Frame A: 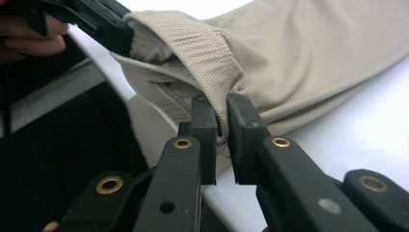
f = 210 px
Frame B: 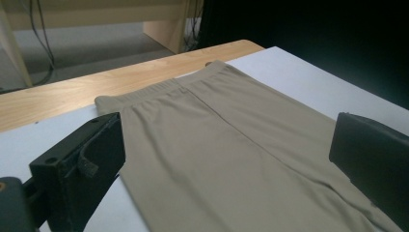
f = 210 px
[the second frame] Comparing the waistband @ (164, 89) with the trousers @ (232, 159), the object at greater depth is the waistband.
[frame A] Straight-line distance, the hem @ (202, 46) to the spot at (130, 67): 6 centimeters.
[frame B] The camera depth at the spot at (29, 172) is 20 centimeters.
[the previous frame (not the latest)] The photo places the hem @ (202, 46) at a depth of 11 centimeters.
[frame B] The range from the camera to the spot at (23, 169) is 20 centimeters.
